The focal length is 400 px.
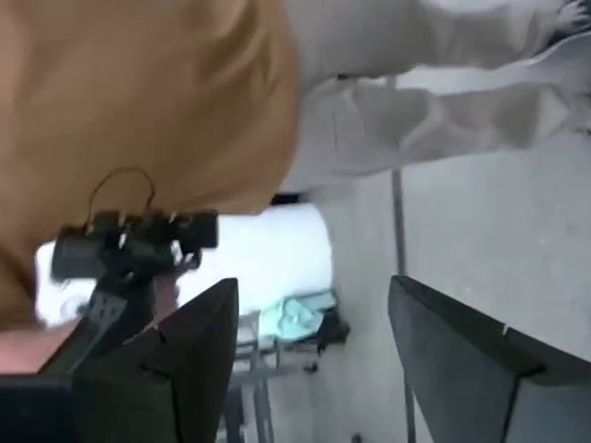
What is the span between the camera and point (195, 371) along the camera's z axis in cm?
6.7

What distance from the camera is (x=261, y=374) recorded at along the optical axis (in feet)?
6.88

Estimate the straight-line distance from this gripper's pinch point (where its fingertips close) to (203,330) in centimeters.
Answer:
4.3

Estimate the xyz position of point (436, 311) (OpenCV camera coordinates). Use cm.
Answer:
(2.9, 1.9, 8.3)

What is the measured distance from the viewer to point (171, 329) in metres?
0.07

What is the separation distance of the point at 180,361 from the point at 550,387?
0.05 metres

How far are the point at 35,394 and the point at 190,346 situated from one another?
33 mm

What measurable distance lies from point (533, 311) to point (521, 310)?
3.4 centimetres

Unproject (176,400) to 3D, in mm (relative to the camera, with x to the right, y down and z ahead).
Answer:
(-18, 27, 59)

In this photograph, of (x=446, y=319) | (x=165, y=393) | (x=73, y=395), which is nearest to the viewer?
(x=73, y=395)

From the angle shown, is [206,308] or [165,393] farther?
[206,308]

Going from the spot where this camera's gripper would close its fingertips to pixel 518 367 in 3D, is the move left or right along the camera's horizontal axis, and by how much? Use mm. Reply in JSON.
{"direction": "right", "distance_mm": 30}

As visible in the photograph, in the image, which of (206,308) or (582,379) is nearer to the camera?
(582,379)

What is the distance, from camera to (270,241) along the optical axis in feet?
6.42

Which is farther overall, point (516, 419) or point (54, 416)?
point (516, 419)

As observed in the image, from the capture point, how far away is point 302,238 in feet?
6.62

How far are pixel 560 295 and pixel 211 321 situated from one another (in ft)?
3.62

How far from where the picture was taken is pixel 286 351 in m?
2.17

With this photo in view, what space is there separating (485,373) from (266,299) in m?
2.01

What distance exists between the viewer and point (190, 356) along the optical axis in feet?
0.21

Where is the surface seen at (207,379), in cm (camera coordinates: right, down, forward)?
(-1.7, 3.0, 7.4)

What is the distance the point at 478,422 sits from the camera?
0.227ft

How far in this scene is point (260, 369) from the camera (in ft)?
6.92

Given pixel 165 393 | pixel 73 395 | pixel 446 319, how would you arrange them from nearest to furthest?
pixel 73 395, pixel 165 393, pixel 446 319

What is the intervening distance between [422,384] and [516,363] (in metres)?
0.03

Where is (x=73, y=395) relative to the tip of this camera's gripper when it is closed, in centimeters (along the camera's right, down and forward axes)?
(-2.4, -0.4, -7.5)
